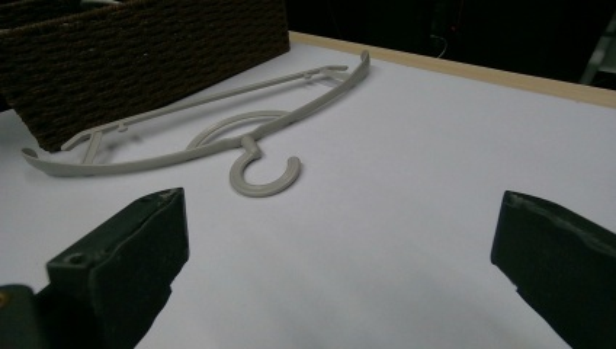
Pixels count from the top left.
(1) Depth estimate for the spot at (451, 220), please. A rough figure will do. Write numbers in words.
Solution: Twenty-two centimetres.
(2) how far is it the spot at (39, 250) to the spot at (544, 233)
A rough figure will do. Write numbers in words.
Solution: Thirty-two centimetres.
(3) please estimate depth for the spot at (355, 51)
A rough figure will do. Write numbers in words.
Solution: Fifty-one centimetres.
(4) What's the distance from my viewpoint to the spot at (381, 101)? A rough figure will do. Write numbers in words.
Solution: Thirty-seven centimetres.
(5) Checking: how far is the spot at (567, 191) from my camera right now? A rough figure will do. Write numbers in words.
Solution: Twenty-three centimetres.
